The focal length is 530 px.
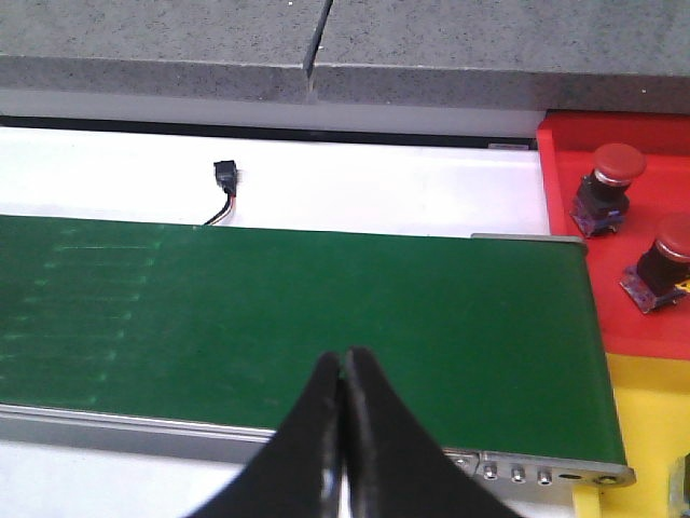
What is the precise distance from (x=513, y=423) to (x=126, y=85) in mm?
461

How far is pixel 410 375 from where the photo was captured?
1.046 ft

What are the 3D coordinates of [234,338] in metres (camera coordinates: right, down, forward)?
(-0.069, 0.059, 0.342)

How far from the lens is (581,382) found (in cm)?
30.9

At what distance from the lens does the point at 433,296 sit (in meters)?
0.351

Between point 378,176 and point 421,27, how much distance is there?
0.144 metres

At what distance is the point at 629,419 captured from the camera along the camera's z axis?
1.182 ft

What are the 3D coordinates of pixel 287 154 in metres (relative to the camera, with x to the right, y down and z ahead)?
(-0.056, -0.095, 0.548)

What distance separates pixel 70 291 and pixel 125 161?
0.225 meters

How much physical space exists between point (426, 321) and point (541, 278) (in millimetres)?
83

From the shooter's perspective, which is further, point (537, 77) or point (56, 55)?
point (56, 55)

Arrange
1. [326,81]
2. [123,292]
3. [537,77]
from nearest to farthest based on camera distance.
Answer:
[123,292], [537,77], [326,81]

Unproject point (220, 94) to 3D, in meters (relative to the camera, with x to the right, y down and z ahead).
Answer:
(-0.118, -0.148, 0.517)

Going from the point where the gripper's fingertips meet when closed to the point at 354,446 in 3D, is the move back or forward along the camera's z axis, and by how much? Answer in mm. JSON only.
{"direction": "back", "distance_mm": 31}

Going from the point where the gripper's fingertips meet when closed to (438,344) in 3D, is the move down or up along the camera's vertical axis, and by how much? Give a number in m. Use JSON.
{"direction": "down", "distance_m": 0.029}

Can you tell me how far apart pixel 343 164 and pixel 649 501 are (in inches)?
14.44

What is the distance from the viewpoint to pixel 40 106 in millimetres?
586

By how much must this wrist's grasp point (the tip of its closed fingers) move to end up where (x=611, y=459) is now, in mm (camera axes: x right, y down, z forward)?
(139, 80, 166)

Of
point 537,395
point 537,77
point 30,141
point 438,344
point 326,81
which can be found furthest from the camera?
point 30,141

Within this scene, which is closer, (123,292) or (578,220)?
(123,292)

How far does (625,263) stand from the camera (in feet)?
1.424

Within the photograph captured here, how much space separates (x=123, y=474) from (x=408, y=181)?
0.338 meters

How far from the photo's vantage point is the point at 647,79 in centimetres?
44.2

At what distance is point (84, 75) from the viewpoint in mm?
524

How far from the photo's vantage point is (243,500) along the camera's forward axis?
63 millimetres

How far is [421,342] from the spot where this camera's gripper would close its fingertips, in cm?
22.2

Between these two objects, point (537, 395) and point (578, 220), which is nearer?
point (537, 395)
